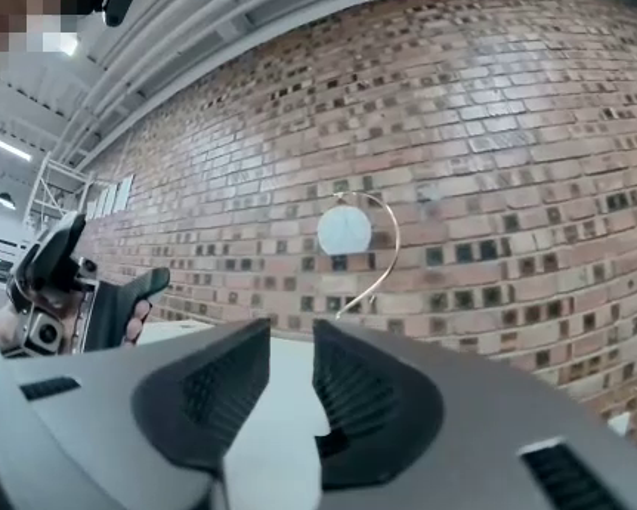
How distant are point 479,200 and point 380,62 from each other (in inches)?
26.39

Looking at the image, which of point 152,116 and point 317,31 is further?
point 152,116

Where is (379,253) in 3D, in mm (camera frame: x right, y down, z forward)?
(172, -1, 634)

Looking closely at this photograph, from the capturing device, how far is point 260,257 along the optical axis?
0.77 meters

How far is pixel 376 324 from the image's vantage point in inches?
24.20

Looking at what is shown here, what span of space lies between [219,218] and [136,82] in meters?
1.87

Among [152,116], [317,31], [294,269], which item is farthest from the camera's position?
[152,116]

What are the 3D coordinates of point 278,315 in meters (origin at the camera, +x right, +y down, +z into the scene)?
(-0.126, 0.198, 0.721)

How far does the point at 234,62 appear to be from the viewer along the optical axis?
1.07m

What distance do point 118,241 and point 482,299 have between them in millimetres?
1939

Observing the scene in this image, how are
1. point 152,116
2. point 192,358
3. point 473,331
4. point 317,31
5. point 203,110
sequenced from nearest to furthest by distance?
1. point 192,358
2. point 473,331
3. point 317,31
4. point 203,110
5. point 152,116

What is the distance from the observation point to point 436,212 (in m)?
0.59

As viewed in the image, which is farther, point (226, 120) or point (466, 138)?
point (226, 120)

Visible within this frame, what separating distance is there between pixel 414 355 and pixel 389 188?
636 millimetres

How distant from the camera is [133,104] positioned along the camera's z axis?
1.72 m

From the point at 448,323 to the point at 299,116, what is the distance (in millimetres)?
889

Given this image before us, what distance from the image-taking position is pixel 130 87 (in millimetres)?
1270

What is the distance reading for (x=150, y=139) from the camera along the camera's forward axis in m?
1.31

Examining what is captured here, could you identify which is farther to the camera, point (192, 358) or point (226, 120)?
point (226, 120)

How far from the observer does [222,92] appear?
1.04 meters

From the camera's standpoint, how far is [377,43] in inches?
27.64

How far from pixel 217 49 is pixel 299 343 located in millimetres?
2168

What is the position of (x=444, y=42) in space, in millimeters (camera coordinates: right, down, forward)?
(552, -823, 596)
